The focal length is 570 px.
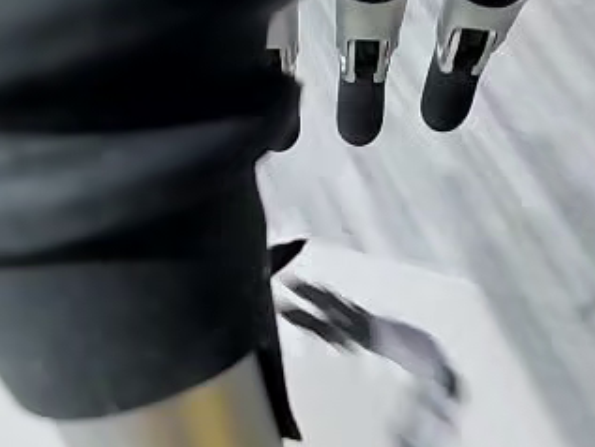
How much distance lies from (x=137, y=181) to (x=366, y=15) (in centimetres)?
10.7

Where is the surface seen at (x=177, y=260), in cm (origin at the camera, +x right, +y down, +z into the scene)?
(-1.3, 0.4, 6.1)

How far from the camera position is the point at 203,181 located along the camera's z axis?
0.059 metres

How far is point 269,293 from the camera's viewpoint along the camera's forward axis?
77mm

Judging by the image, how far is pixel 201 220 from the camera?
0.061 metres

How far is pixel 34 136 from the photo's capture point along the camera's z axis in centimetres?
5.2

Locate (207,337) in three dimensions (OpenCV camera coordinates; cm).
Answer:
(-1.1, 1.3, 6.6)

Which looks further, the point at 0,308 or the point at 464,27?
the point at 464,27

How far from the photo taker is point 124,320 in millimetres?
61

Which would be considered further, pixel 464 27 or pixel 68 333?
pixel 464 27

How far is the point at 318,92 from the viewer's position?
742 mm

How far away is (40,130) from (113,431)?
0.119ft

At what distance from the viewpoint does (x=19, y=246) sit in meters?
0.055

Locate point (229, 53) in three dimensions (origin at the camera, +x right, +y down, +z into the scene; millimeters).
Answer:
(-7, -17, 56)

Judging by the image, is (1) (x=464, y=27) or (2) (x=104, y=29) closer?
(2) (x=104, y=29)

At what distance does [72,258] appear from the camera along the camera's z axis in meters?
0.057

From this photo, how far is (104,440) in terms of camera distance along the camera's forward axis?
68 millimetres

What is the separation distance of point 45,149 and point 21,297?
17mm

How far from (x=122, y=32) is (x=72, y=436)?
0.049 m
